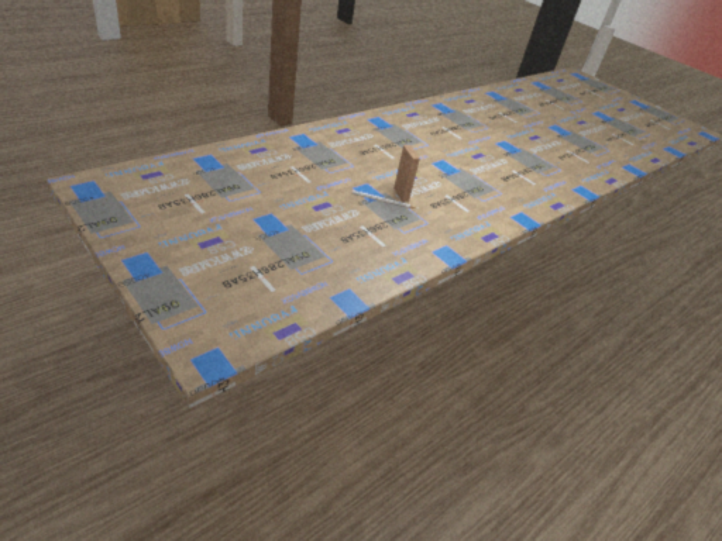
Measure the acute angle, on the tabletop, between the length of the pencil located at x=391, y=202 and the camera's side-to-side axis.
approx. 12°
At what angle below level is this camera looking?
approx. 40°
